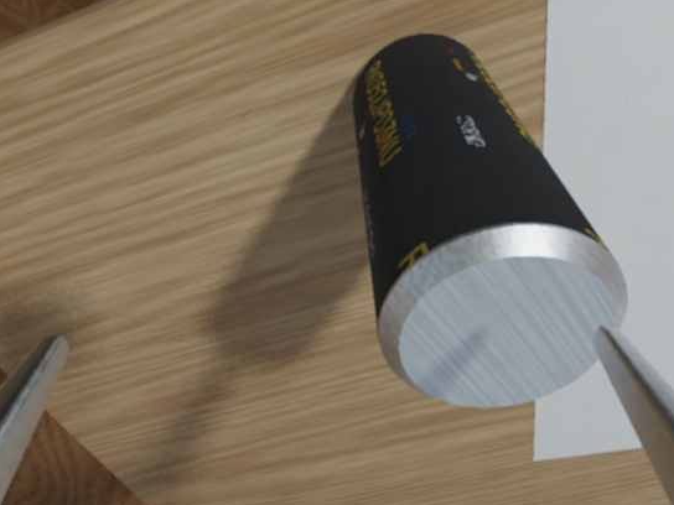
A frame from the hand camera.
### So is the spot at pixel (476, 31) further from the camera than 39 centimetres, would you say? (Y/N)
N

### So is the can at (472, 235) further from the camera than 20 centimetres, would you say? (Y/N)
N

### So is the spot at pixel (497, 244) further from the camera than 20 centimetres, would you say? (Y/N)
N

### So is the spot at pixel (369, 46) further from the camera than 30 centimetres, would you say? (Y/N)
N

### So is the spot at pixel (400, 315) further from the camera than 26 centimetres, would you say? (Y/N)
N

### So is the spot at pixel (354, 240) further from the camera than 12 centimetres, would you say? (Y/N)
Y

